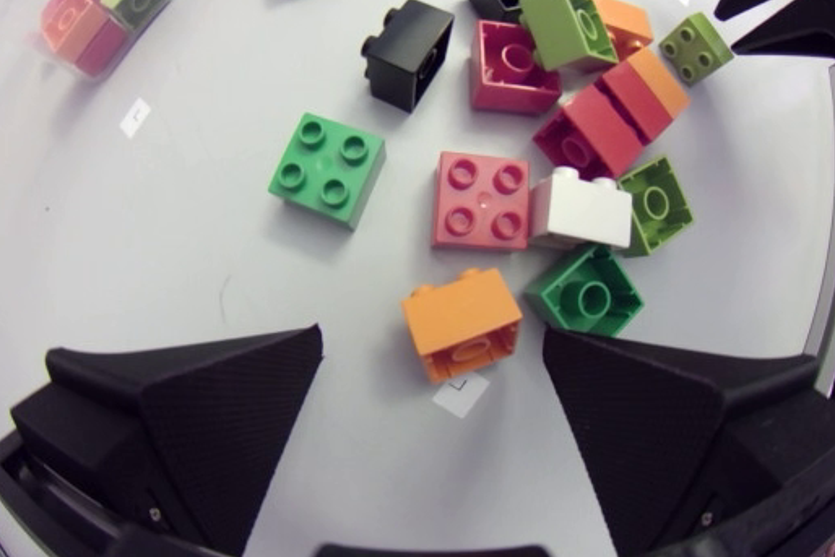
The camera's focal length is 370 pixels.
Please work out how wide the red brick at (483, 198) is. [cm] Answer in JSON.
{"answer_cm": 3}
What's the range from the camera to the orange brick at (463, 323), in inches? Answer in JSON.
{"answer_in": 4}
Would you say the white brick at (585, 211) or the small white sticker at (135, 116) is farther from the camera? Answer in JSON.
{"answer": "small white sticker"}
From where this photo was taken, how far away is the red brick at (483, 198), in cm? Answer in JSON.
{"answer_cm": 12}
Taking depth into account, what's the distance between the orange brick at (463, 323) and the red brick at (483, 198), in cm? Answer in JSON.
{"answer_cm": 4}
